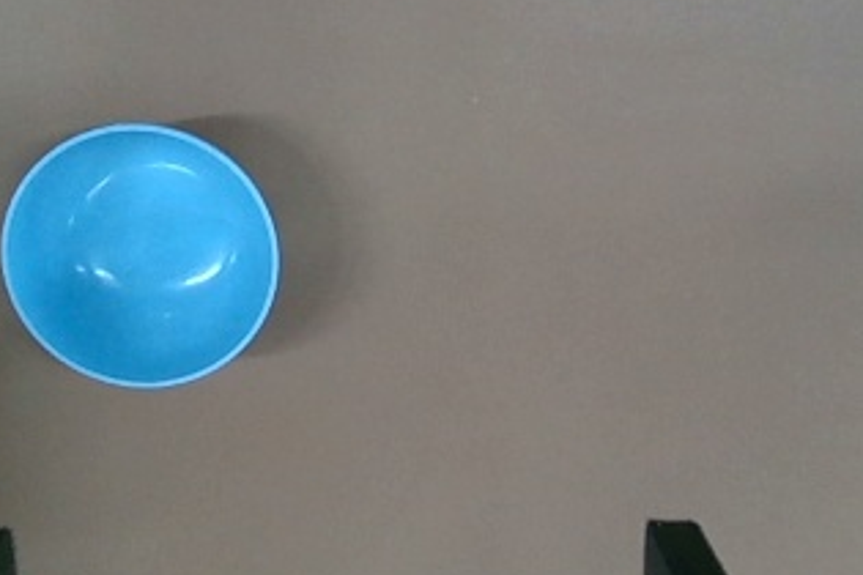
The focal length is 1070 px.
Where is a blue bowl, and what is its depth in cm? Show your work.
Location: (141, 242)
Opposite edges: (43, 158), (237, 352)
Apparent size = sqrt((237 - 43)**2 + (352 - 158)**2) = 274 px
Physical size ~ 13.6 cm
Distance from the camera = focal length * physical size / apparent size = 1070 * 13.6 / 274 = 53.1 cm
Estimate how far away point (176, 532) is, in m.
0.612
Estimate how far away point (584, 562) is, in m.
0.623
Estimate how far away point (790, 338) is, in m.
0.595
